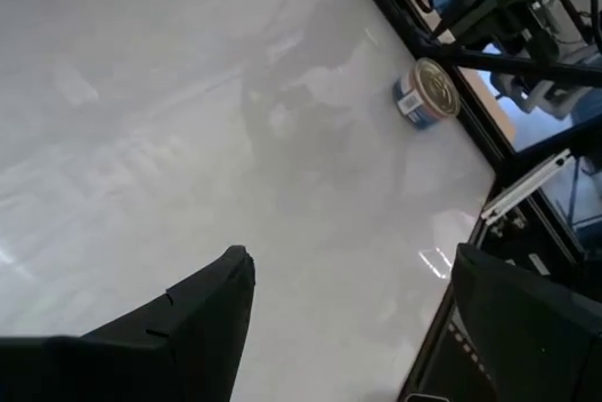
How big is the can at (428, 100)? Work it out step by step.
Physical size ≈ 7.1 cm
Endpoints: (409, 71), (441, 119)
Size in pixels = √((441 - 409)² + (119 - 71)²) = 58 px
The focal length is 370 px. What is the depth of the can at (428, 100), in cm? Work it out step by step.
Distance = focal length × physical size / size in pixels = 370 × 7.1 / 58 = 45.3 cm
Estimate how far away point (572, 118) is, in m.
0.512
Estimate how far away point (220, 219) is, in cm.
27.6
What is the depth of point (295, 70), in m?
0.386
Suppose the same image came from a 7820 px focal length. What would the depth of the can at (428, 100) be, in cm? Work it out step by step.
Distance = focal length × physical size / size in pixels = 7820 × 7.1 / 58 = 957.3 cm
